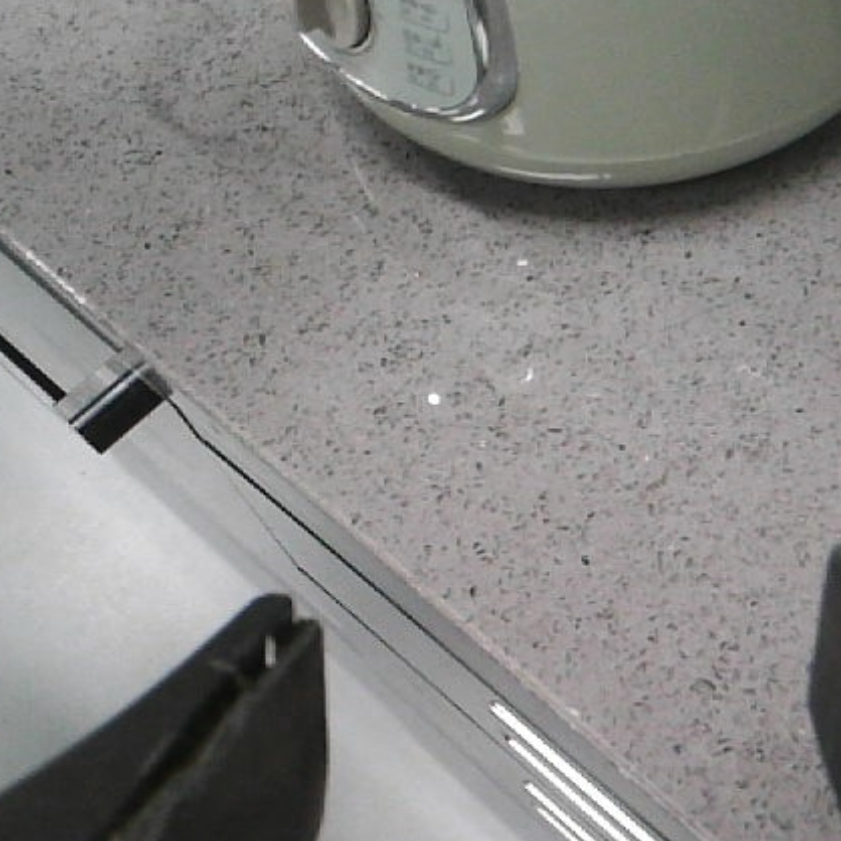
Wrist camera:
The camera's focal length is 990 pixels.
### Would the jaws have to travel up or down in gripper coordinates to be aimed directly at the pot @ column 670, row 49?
up

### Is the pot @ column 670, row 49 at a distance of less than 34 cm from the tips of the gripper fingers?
yes

